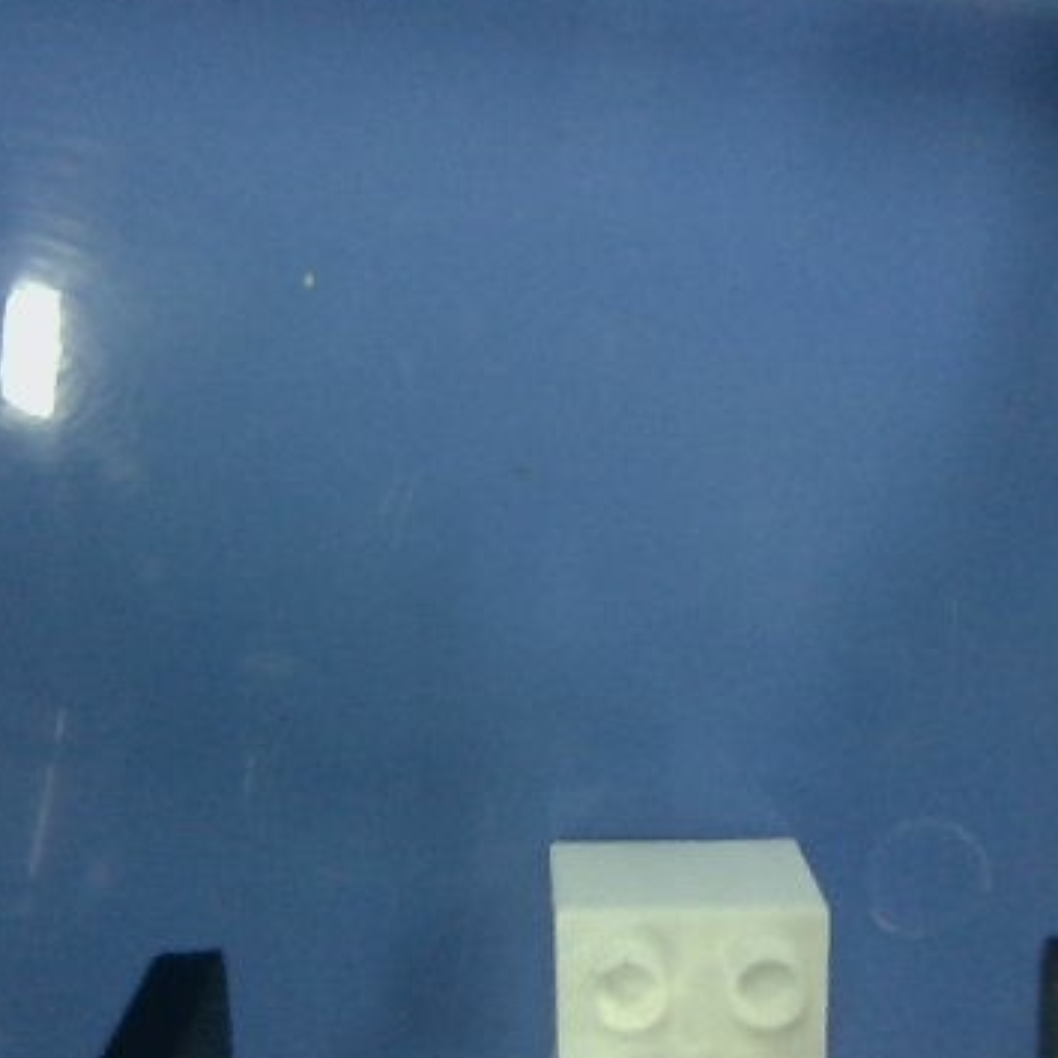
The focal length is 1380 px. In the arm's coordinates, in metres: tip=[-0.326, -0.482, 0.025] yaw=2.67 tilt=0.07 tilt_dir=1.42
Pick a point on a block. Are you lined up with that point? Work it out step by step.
Block: at (691, 942)
Going straight down, the gripper lands at: (622, 981)
Gap right in the image: about 0.008 m
Gap up in the image: about 0.003 m
Image right, in the arm's axes = (cos(yaw), sin(yaw)) = (cos(2.67), sin(2.67)) = (-0.891, 0.454)
Image up, in the arm's axes = (-sin(yaw), cos(yaw)) = (-0.454, -0.891)
Move = gap right * image right + gap up * image up = 0.008 * (-0.891, 0.454) + 0.003 * (-0.454, -0.891) = (-0.008, 0.001) m
Goal = tip + move = (-0.326, -0.482) + (-0.008, 0.001) = (-0.334, -0.481) m
Length of the move = sqrt((-0.008)^2 + 0.001^2) = 0.008 m
Lined up (within 0.02 m)? 0.008 < 0.02, so yes
